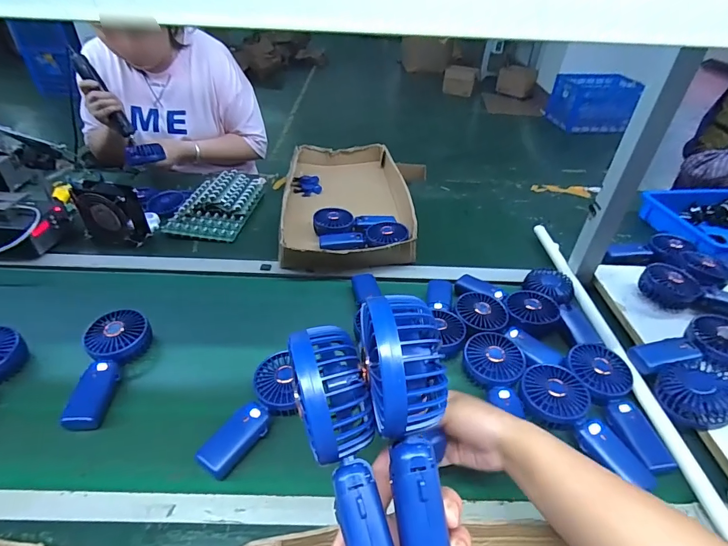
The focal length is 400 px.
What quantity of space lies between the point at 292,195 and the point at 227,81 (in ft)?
1.249

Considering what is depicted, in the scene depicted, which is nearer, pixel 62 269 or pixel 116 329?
pixel 116 329

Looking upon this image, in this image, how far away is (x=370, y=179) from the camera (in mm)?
1078

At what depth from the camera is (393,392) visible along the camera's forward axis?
218mm

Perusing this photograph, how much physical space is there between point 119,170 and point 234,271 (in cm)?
56.7

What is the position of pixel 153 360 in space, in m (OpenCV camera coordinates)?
(-0.329, 0.137, 0.620)

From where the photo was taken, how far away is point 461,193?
1.046 metres

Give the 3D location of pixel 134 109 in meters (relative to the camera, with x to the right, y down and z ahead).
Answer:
(-0.614, -0.436, 1.059)

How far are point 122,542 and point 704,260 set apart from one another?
96.4cm

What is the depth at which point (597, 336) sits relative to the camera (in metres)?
0.644

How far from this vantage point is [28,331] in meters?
0.761

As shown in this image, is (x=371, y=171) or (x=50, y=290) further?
(x=371, y=171)

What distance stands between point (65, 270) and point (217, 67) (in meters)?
0.634

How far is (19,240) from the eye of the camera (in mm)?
732

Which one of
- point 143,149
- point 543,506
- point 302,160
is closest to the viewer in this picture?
point 543,506

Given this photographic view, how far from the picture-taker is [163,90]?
41.88 inches

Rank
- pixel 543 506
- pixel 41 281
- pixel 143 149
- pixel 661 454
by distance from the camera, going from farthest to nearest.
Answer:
pixel 143 149 > pixel 41 281 > pixel 661 454 > pixel 543 506

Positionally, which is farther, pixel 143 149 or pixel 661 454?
pixel 143 149

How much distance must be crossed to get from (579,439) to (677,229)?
2.116ft

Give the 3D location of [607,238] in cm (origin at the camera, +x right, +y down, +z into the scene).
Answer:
(43.6, -6.2, 71.0)

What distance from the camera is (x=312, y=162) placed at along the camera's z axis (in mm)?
1110

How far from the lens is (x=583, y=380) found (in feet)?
1.842

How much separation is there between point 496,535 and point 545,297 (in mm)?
401
